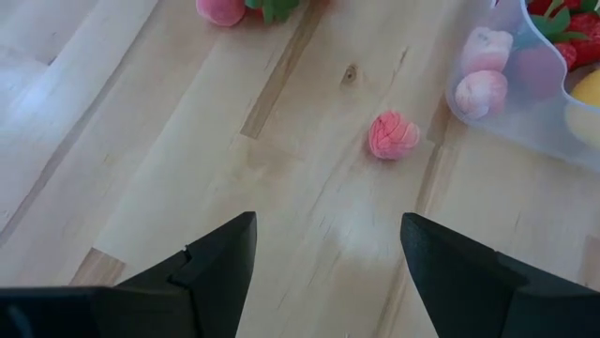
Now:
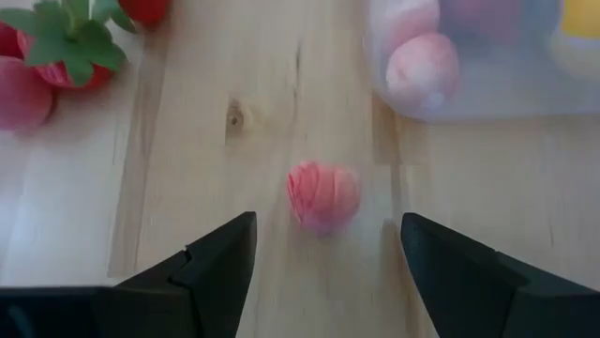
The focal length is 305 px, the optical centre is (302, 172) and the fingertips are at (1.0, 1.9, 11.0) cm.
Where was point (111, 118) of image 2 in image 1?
[272, 41]
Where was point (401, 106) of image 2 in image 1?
[457, 108]
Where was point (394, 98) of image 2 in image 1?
[456, 101]
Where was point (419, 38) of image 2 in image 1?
[488, 72]
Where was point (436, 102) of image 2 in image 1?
[482, 113]
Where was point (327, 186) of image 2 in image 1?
[401, 130]
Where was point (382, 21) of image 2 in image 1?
[470, 52]
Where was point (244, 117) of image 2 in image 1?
[356, 76]
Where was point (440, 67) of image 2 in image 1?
[494, 92]
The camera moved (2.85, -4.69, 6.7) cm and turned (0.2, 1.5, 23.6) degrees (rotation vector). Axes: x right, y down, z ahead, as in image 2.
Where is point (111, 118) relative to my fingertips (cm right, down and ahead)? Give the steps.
In image 1: (272, 41)
Lens distortion: small
With the camera's turn undone = (272, 41) rotated by (-0.2, -1.5, -23.6) degrees = (214, 66)
Parallax in x = 214 − 111 = 103 px
Pixels from centre = 214 − 302 = -88 px
Depth = (focal length × move right − pixels from centre × move ahead) / parallax = (305 × 2.85 − (-88) × 6.7) / 103 = (869.25 − (-589.6)) / 103 = 1458.85 / 103 = 14.2 cm
Right of the camera = (x − centre x) × depth / focal length = (111 − 302) × 14.2 / 305 = -8.9 cm
Down from the camera = (y − centre y) × depth / focal length = (118 − 172) × 14.2 / 305 = -2.5 cm
Offset = (right, down, depth) − fingertips = (-8.9, -2.5, 14.2) − (1.0, 1.9, 11.0) = (-9.9, -4.4, 3.2) cm
Would closing now pinch that exact spot? no
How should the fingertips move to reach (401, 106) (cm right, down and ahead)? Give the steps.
In image 1: (457, 108)
Lens distortion: small
With the camera's turn undone = (457, 108) rotated by (-0.2, -1.5, -23.6) degrees = (409, 55)
Parallax in y = 55 − 106 = -51 px
Pixels from centre = 55 − 172 = -117 px
Depth = (focal length × move down − pixels from centre × move ahead) / parallax = (305 × (-4.69) − (-117) × 6.7) / (-51) = (-1430.45 − (-783.9)) / (-51) = -646.55 / (-51) = 12.7 cm
Right of the camera = (x − centre x) × depth / focal length = (401 − 302) × 12.7 / 305 = 4.1 cm
Down from the camera = (y − centre y) × depth / focal length = (106 − 172) × 12.7 / 305 = -2.7 cm
Offset = (right, down, depth) − fingertips = (4.1, -2.7, 12.7) − (1.0, 1.9, 11.0) = (3.1, -4.6, 1.7) cm
Would closing now pinch that exact spot? no
